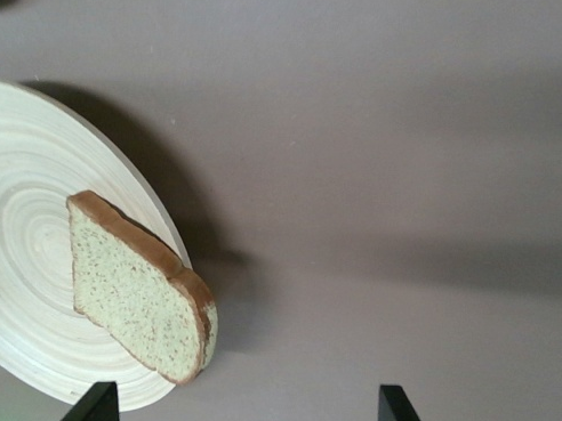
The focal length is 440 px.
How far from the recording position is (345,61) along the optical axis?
254 millimetres

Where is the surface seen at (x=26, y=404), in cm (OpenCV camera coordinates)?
(-30.5, 23.3, 51.4)

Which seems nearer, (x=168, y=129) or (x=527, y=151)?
(x=527, y=151)

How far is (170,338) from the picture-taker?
29.7 cm

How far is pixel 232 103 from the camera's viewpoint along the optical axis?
0.286 meters

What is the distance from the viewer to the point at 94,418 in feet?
0.417

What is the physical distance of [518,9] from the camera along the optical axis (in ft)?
0.721

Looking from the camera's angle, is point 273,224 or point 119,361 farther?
point 119,361

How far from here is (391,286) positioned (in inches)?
11.73

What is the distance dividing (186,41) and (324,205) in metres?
0.135

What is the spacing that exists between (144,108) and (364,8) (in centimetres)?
15.9

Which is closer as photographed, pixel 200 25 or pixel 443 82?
pixel 443 82

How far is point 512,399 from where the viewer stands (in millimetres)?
300

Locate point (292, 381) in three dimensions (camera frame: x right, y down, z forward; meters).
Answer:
(0.010, 0.142, 0.359)

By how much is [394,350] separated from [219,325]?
14.1 centimetres

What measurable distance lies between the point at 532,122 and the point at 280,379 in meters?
0.264

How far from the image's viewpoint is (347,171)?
0.278m

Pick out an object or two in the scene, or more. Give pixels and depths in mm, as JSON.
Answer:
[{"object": "bread", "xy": [136, 293], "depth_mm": 302}]
